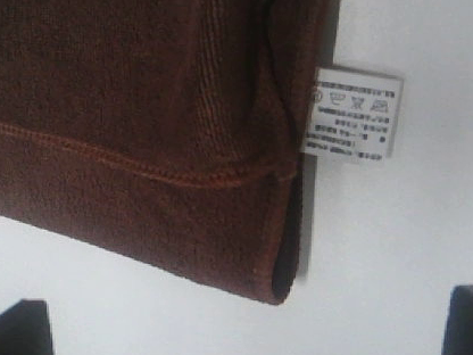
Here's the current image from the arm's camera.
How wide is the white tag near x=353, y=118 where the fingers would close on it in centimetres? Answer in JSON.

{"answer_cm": 2.5}

